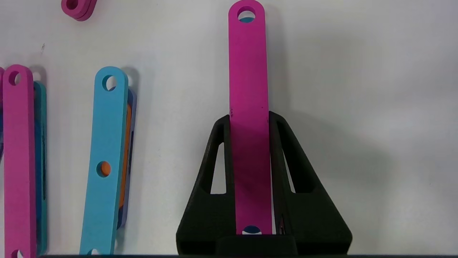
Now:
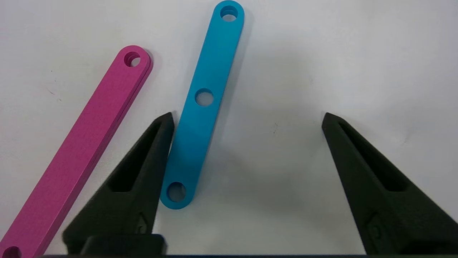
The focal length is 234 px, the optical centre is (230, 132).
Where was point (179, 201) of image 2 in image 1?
out of view
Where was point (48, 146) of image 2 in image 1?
out of view
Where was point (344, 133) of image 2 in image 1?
on the gripper
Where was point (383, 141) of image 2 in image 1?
out of view
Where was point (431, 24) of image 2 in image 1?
out of view
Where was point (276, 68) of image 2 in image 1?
out of view
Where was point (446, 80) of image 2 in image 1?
out of view
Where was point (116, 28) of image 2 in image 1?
out of view
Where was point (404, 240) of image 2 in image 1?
on the gripper
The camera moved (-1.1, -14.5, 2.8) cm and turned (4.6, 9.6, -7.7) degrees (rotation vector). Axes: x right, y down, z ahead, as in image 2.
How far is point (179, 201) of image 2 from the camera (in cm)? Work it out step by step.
Match in image 1: out of view, so can't triangulate
Depth ≈ 11.9 cm
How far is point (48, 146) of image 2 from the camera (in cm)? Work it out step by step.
Match in image 1: out of view, so can't triangulate
Depth ≈ 12.7 cm
